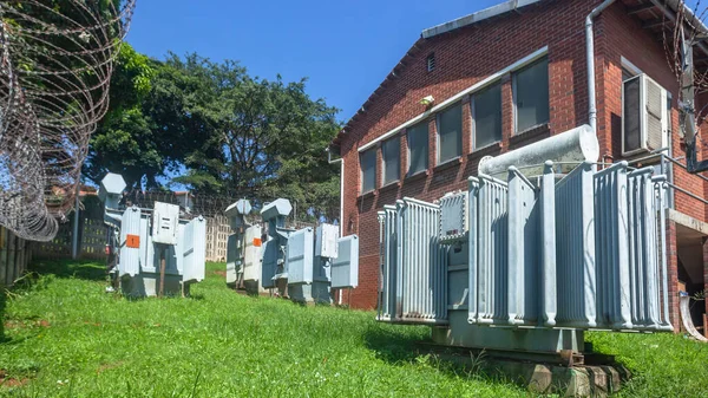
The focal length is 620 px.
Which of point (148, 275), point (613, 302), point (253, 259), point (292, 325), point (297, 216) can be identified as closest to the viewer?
point (613, 302)

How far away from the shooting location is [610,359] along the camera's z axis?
20.4 feet

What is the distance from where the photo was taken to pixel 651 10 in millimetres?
11211

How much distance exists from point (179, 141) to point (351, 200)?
1820cm

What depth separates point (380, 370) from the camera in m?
6.14

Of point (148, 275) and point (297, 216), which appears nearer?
point (148, 275)

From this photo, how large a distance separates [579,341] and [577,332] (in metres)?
0.11

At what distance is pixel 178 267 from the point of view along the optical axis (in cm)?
1298

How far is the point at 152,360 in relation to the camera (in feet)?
20.5

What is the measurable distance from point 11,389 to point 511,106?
1022cm

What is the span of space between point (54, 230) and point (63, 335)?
763cm

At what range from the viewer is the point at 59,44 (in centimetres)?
1023

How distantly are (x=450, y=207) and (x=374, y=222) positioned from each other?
10256 millimetres

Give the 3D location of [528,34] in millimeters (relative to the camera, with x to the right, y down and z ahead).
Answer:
(3498, -3297, 12453)

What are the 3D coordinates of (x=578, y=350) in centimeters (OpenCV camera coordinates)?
(220, 148, 606)

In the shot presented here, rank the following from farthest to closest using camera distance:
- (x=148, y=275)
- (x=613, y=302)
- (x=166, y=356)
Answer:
(x=148, y=275) → (x=166, y=356) → (x=613, y=302)

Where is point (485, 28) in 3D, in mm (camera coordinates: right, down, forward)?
(2911, -3760, 13711)

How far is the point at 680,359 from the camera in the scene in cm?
721

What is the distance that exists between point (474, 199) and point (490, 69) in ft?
25.6

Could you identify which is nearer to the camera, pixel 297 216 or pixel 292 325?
pixel 292 325

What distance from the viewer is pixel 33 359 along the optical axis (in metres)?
6.29

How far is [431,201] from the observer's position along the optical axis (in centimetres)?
1478

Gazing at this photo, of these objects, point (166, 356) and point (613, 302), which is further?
point (166, 356)
